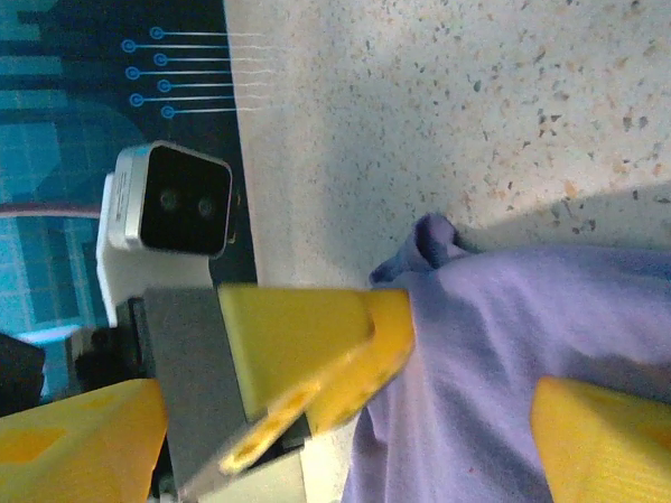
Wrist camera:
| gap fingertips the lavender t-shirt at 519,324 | 48 mm |
